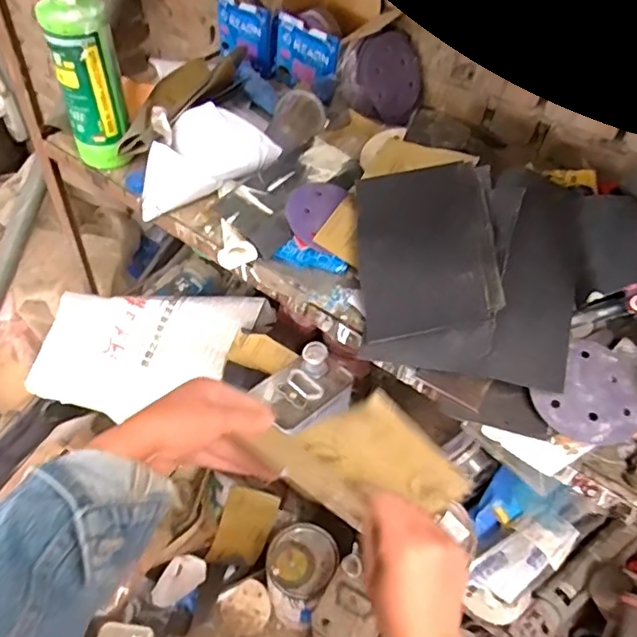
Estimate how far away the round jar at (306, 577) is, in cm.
132.6
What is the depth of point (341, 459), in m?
0.491
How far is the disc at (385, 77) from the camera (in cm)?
94.3
